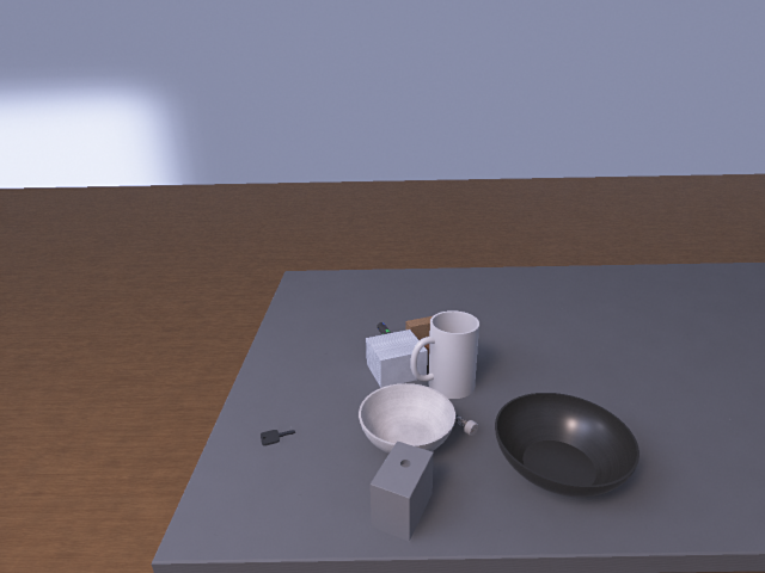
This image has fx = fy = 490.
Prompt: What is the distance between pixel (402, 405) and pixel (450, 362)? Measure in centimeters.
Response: around 9.3 cm

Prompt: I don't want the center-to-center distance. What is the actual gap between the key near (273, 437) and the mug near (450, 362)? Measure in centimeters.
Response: around 18.5 cm

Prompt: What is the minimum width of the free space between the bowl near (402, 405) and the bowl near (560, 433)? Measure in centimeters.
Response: around 5.0 cm

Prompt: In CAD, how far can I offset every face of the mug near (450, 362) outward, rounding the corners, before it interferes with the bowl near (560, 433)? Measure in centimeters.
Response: around 8.8 cm

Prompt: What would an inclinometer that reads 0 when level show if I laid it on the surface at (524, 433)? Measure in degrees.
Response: around 41 deg

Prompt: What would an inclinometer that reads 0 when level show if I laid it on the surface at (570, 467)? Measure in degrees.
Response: around 0 deg

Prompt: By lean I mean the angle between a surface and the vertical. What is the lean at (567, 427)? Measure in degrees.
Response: around 47 deg

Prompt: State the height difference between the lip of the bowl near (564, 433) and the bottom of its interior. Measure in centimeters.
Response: around 4.9 cm

